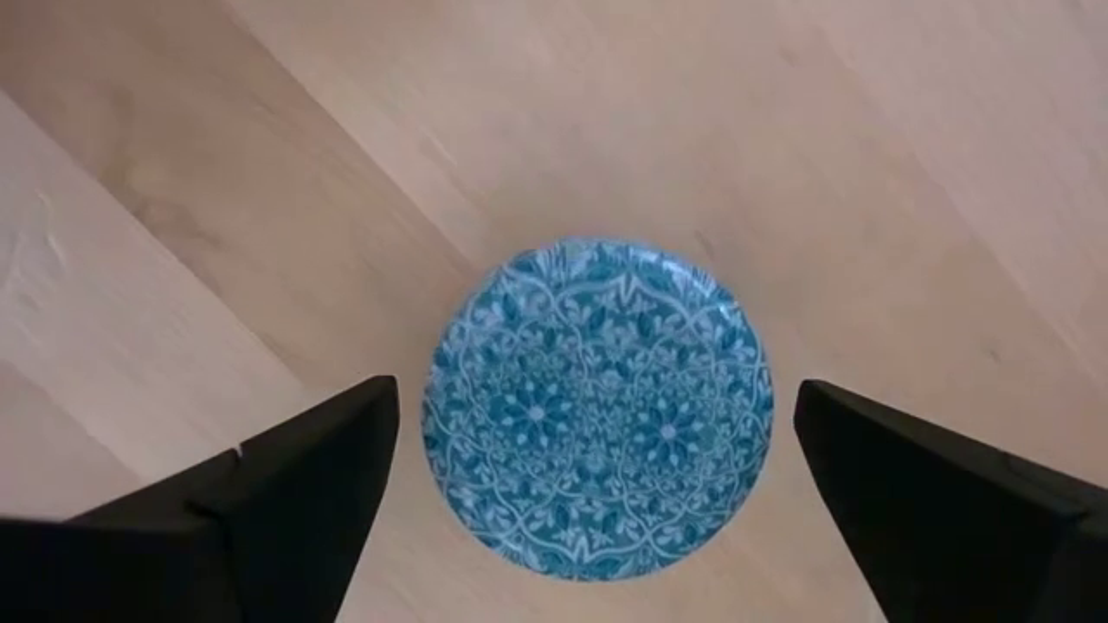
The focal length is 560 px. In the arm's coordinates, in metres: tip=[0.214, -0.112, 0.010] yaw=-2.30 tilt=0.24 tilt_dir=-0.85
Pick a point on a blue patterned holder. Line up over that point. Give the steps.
Blue patterned holder: at (596, 407)
Going straight down, the gripper lands at: (606, 407)
Offset right in the image: about -0.003 m
Offset up in the image: about 0.004 m
Image right, in the arm's axes = (cos(yaw), sin(yaw)) = (cos(-2.30), sin(-2.30)) = (-0.666, -0.746)
Image up, in the arm's axes = (-sin(yaw), cos(yaw)) = (0.746, -0.666)
Move = offset right * image right + offset up * image up = -0.003 * (-0.666, -0.746) + 0.004 * (0.746, -0.666) = (0.005, 0.000) m
Target = tip + move = (0.214, -0.112) + (0.005, 0.000) = (0.219, -0.112) m
Distance to move = sqrt(0.005^2 + 0.000^2) = 0.005 m
Already lined up (within 0.02 m)? 0.005 < 0.02, so yes
